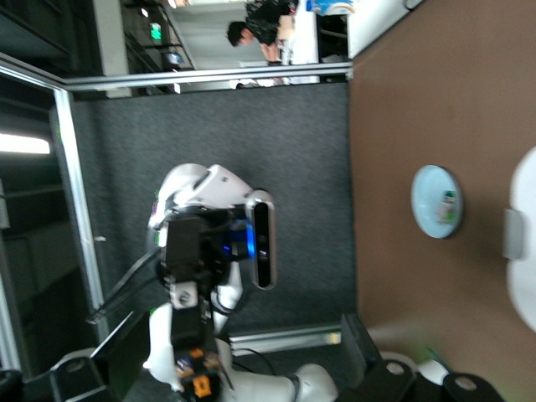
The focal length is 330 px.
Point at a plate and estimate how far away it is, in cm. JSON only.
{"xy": [436, 194], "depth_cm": 80.1}
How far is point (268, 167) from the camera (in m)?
1.454
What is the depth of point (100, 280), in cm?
141.9
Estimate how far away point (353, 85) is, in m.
1.341
